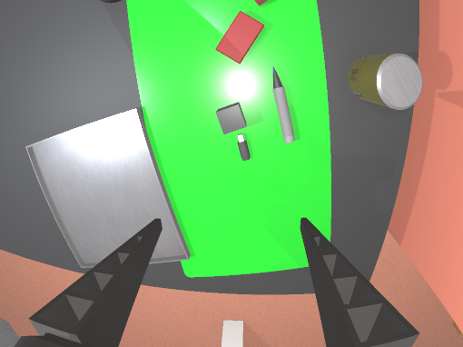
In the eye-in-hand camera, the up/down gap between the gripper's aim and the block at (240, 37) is 0.12 meters up.
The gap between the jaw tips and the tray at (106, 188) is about 0.42 meters.
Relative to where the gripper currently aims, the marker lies 0.06 meters right and 0.02 meters up.
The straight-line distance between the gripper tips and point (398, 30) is 0.44 meters.
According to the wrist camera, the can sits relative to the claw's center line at 0.07 meters up.
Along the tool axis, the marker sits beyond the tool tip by 0.30 meters.
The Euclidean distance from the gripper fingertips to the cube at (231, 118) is 0.28 meters.
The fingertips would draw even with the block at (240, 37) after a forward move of 0.29 meters.
